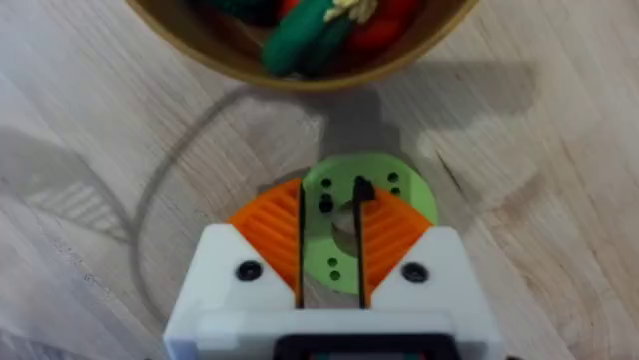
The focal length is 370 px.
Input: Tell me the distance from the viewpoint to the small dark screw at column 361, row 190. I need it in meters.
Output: 0.183 m
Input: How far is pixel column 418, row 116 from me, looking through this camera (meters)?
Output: 0.219 m
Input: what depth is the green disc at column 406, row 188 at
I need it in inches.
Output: 8.4 in
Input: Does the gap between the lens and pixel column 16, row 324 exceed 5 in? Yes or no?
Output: yes
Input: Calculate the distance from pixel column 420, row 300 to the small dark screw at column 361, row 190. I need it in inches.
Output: 2.7 in
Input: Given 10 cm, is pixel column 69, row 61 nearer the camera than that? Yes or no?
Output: no
